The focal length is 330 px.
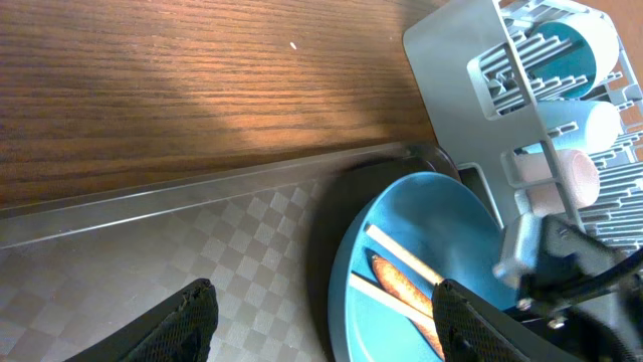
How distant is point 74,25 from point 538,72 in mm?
568

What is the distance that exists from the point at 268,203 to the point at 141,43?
5.25 inches

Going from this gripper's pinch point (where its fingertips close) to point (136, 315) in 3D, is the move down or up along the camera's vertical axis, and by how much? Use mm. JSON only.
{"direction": "down", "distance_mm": 37}

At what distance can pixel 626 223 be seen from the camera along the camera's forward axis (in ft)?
1.498

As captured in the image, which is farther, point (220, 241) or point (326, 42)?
point (326, 42)

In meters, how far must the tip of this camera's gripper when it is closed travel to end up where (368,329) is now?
0.175

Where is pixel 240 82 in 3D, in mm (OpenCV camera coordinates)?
(-63, -74, 244)

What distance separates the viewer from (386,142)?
319 mm

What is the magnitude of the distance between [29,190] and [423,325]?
264mm

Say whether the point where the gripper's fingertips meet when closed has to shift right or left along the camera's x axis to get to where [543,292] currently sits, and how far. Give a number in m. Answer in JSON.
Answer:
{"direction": "right", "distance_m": 0.119}

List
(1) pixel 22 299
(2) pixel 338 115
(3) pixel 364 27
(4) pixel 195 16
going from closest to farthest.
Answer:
(1) pixel 22 299 → (4) pixel 195 16 → (2) pixel 338 115 → (3) pixel 364 27

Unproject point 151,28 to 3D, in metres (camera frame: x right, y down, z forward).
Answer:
(-0.116, -0.102, 0.216)

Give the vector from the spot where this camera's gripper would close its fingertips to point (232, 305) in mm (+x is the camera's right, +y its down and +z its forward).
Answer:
(-55, 42, 105)

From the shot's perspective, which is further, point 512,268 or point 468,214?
point 468,214

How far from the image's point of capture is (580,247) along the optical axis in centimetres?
18.6

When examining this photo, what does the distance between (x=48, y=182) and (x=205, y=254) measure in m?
0.089

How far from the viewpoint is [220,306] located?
0.196 m

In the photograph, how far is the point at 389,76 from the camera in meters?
0.345

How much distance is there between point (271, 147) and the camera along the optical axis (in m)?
0.246

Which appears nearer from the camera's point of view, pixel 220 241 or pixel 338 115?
pixel 220 241

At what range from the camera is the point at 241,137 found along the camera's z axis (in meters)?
0.234

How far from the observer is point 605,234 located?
444mm

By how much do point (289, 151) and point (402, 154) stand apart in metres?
0.118

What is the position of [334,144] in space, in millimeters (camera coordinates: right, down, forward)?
(9, -32, 281)

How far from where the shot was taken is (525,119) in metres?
0.294

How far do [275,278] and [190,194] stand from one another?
0.078m

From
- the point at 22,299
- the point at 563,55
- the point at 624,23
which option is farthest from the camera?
the point at 624,23
